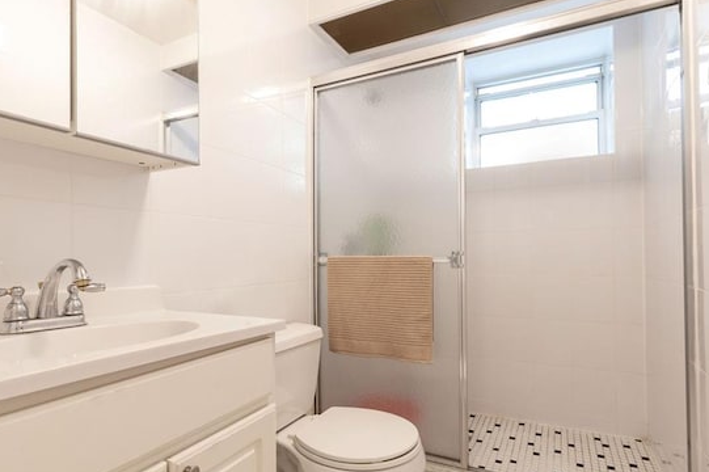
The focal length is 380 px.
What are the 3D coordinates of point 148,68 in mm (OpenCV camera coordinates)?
(-585, -474, 1137)

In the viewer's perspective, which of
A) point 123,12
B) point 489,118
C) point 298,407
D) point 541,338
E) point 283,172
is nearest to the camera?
point 123,12

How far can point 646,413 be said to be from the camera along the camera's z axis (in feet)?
6.09

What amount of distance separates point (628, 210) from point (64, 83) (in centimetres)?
234

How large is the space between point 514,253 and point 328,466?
1.61 metres

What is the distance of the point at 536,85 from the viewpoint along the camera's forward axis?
2.40 metres

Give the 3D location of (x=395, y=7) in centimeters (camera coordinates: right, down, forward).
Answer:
(20, -109, 186)

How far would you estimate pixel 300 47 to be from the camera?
1953 millimetres

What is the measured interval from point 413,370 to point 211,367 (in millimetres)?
1116

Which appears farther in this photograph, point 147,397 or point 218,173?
point 218,173

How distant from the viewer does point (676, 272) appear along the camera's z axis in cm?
139

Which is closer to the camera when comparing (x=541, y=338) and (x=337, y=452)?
(x=337, y=452)

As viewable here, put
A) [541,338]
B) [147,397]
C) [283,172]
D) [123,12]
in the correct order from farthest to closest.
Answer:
[541,338], [283,172], [123,12], [147,397]

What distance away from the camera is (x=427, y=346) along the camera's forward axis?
61.0 inches

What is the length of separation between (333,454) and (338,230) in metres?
1.03

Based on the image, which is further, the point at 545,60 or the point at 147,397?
the point at 545,60

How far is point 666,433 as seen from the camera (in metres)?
1.53

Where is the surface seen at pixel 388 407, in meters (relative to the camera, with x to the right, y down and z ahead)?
(0.16, 0.78, 1.71)

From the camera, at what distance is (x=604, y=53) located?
217 centimetres

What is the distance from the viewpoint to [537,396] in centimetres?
210

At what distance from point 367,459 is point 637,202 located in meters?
1.86

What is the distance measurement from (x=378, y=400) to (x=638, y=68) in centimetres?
214

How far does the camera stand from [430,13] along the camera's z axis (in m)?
1.91
